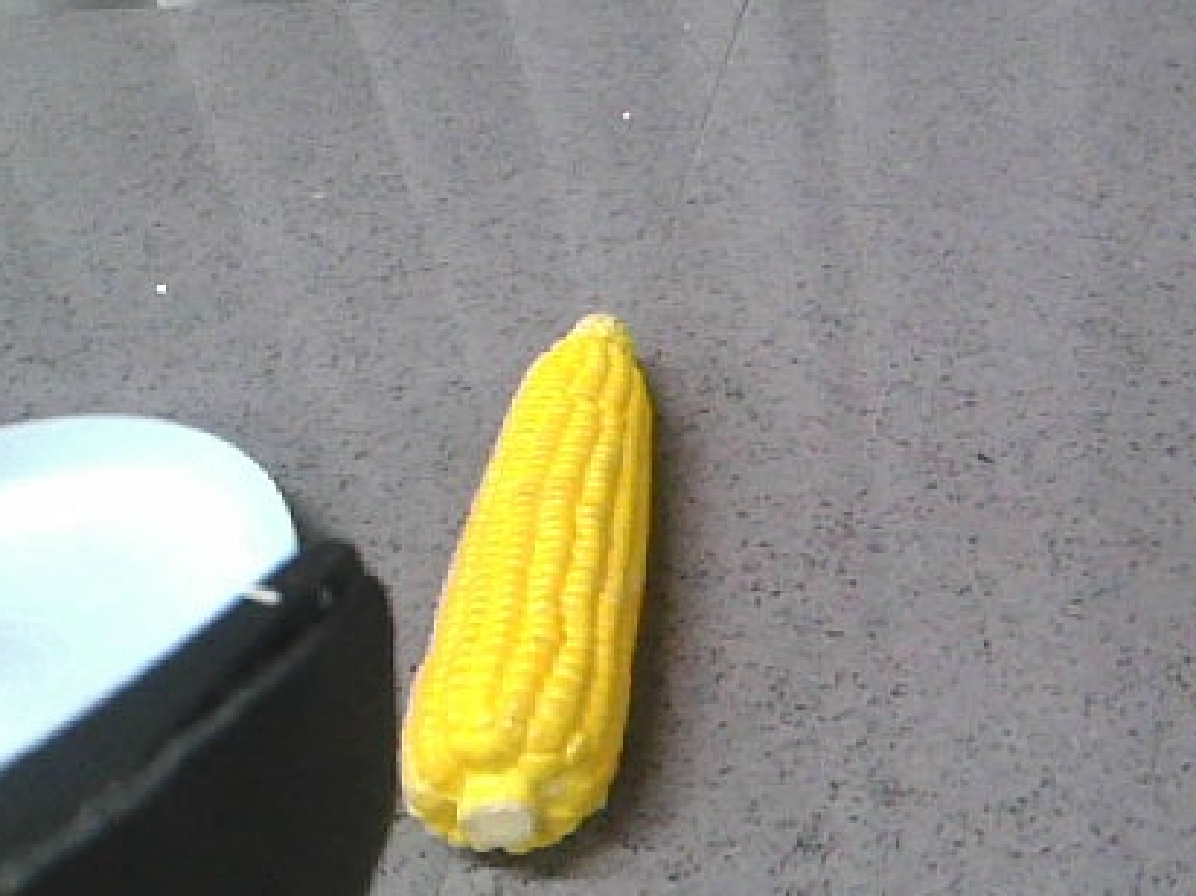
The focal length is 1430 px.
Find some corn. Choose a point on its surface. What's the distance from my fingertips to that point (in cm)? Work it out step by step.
Where the fingertips would meet: at (847, 632), depth ≈ 11.7 cm
Corn: at (513, 725), depth ≈ 31.2 cm
Ahead = object depth - fingertip depth = 31.2 - 11.7 = 19.5 cm
Right of the fingertips ≈ -6.7 cm
Down from the fingertips ≈ 7.3 cm
Distance = √(ahead² + right² + down²) = √(19.5² + (-6.7)² + 7.3²) = 21.9 cm
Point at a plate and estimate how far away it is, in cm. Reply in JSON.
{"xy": [59, 548], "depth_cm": 43.3}
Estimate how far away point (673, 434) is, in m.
0.456
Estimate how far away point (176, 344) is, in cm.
52.3
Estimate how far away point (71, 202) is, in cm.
62.0
